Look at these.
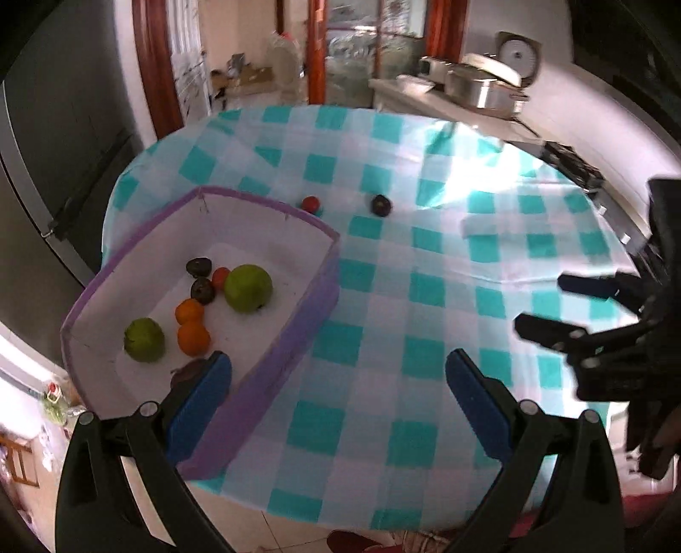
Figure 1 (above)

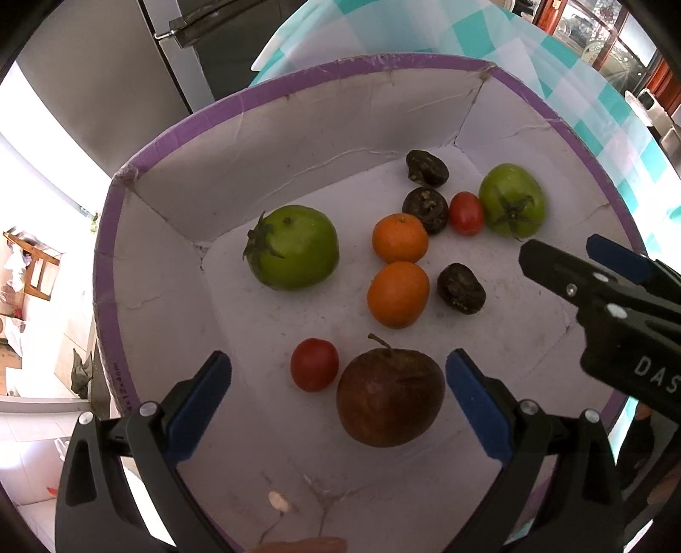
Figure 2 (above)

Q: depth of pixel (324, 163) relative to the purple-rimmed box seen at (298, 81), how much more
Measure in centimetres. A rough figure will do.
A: 8 cm more distance.
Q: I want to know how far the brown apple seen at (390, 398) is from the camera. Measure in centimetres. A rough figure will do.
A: Maybe 12 cm.
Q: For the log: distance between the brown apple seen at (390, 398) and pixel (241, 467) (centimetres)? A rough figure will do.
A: Somewhere around 9 cm.
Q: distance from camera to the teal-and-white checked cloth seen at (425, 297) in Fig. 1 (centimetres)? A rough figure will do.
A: Roughly 37 cm.
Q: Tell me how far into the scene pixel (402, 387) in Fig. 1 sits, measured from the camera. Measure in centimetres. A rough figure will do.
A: It's 29 cm away.
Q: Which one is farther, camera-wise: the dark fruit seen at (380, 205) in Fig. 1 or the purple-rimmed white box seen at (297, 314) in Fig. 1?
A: That's the dark fruit.
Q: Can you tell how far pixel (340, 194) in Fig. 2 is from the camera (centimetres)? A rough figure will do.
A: About 22 cm from the camera.
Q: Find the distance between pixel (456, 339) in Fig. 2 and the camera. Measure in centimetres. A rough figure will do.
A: Maybe 19 cm.
